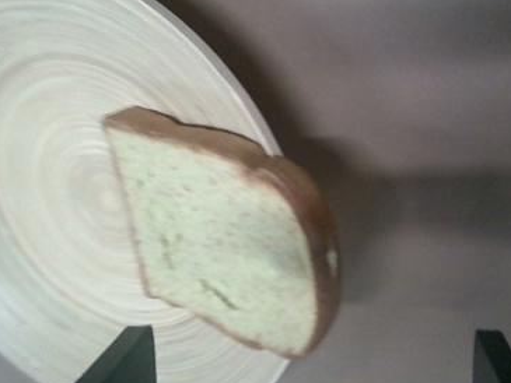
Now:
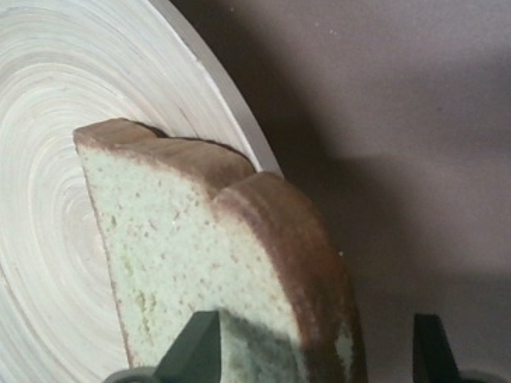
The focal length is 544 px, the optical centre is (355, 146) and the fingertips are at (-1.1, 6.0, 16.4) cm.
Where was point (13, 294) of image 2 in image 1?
[16, 241]
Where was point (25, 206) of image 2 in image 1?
[32, 170]
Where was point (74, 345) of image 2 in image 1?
[79, 279]
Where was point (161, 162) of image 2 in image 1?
[202, 149]
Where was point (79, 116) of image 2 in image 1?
[94, 102]
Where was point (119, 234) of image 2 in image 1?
[146, 193]
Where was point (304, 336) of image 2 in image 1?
[310, 251]
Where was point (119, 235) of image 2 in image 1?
[145, 194]
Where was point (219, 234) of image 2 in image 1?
[251, 195]
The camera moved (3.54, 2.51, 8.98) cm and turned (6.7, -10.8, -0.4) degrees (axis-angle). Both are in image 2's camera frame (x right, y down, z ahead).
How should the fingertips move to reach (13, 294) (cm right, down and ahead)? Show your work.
In image 1: (16, 241)
Lens distortion: small
Without the rotation = (16, 241) rotated by (-6.7, 10.8, 0.4) degrees = (137, 294)
Parallax in x = 137 - 13 = 124 px
Pixels from centre = 137 - 355 = -218 px
Depth = (focal length × move right - pixels from centre × move ahead) / parallax = (544 × 3.54 - (-218) × 8.98) / 124 = (1925.76 - (-1957.64)) / 124 = 3883.4 / 124 = 31.3 cm
Right of the camera ≈ -19.9 cm
Down from the camera ≈ 8.7 cm
From the fingertips = (right, down, depth) - fingertips = (-19.9, 8.7, 31.3) - (-1.1, 6.0, 16.4) = (-18.8, 2.7, 14.9) cm
Between the fingers? no
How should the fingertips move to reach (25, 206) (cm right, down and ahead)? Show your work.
In image 1: (32, 170)
Lens distortion: small
Without the rotation = (32, 170) rotated by (-6.7, 10.8, 0.4) degrees = (155, 228)
Parallax in x = 155 - 25 = 130 px
Pixels from centre = 155 - 355 = -200 px
Depth = (focal length × move right - pixels from centre × move ahead) / parallax = (544 × 3.54 - (-200) × 8.98) / 130 = (1925.76 - (-1796)) / 130 = 3721.76 / 130 = 28.6 cm
Right of the camera ≈ -17.5 cm
Down from the camera ≈ 3.2 cm
From the fingertips = (right, down, depth) - fingertips = (-17.5, 3.2, 28.6) - (-1.1, 6.0, 16.4) = (-16.4, -2.8, 12.2) cm
Between the fingers? no
